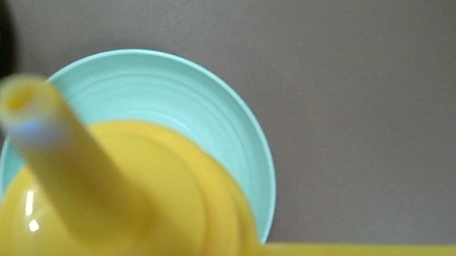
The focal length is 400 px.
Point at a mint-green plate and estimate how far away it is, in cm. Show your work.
Pixel: (135, 85)
Endpoints: (86, 57), (275, 183)
Apparent span = √((275 - 86)² + (183 - 57)²) = 227 px
True span ≈ 15.5 cm
Depth = focal length · true span / apparent span = 400 · 15.5 / 227 = 27.3 cm
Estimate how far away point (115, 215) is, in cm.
6.8
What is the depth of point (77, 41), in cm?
29.7
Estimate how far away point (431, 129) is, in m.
0.303
